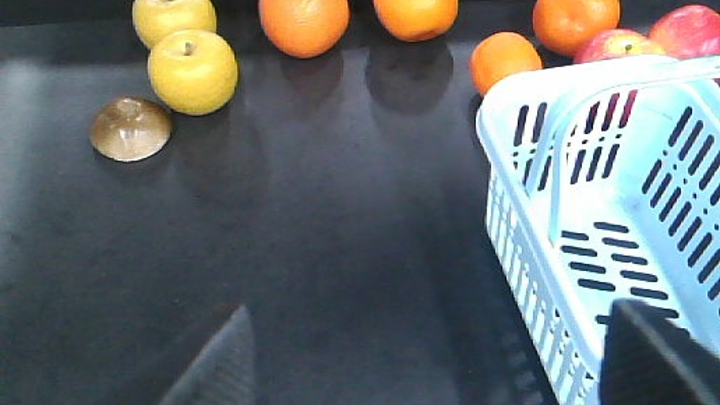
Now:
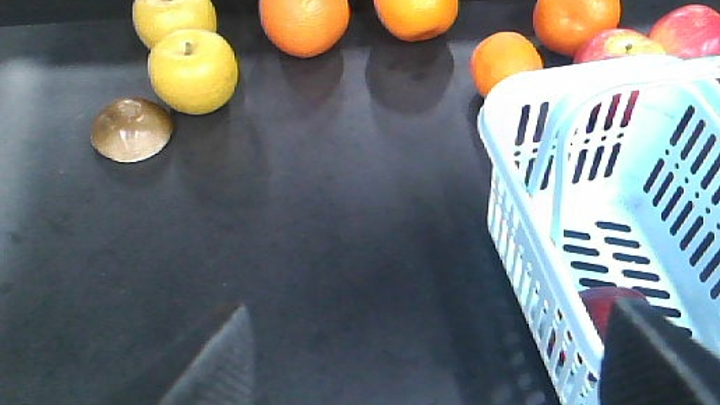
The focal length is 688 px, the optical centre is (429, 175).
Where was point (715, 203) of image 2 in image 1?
[712, 204]
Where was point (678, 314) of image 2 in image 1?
[676, 315]
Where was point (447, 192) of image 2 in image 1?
[446, 192]
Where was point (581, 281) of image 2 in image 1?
[579, 281]
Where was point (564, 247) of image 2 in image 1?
[562, 248]
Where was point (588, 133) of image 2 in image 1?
[586, 134]
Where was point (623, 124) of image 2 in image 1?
[621, 125]
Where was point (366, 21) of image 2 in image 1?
[366, 22]
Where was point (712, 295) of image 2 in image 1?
[710, 296]
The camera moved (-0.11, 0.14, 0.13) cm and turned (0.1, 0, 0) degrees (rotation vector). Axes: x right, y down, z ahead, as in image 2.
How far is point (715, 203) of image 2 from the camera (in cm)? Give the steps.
In image 1: (712, 204)
Lens distortion: small
With the camera's turn undone = (712, 204) rotated by (-0.1, 0, 0) degrees = (712, 205)
Disparity in x = 712 - 715 = -3 px, too small to triangulate
Depth ≈ 56.6 cm
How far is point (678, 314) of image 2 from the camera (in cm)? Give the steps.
In image 1: (676, 315)
Lens distortion: small
With the camera's turn undone = (676, 315) rotated by (-0.1, 0, 0) degrees = (676, 316)
Disparity in x = 676 - 678 = -2 px, too small to triangulate
Depth ≈ 56.7 cm
